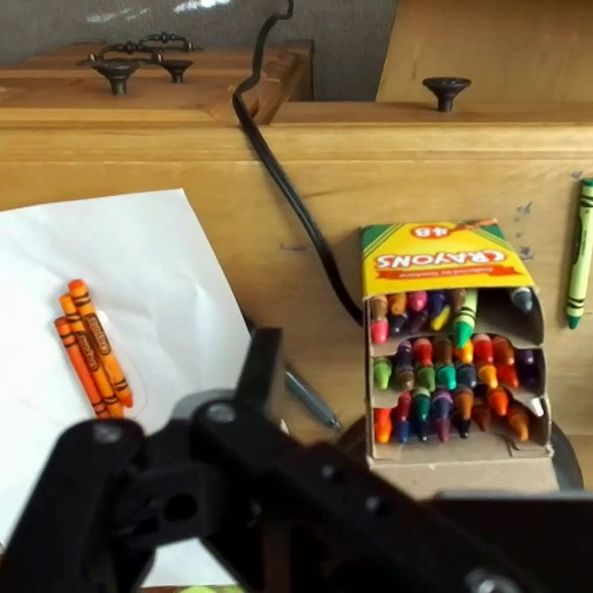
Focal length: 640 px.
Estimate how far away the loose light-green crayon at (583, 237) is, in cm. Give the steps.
Physical size ≈ 8.9 cm
Opposite edges: (571, 329), (592, 177)
Size in the image = √((592 − 571)² + (329 − 177)²) = 153 px
Distance = focal length × physical size / size in the image = 640 × 8.9 / 153 = 37.2 cm
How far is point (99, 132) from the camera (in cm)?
34.4
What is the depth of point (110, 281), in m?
0.36
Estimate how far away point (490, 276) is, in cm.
28.1
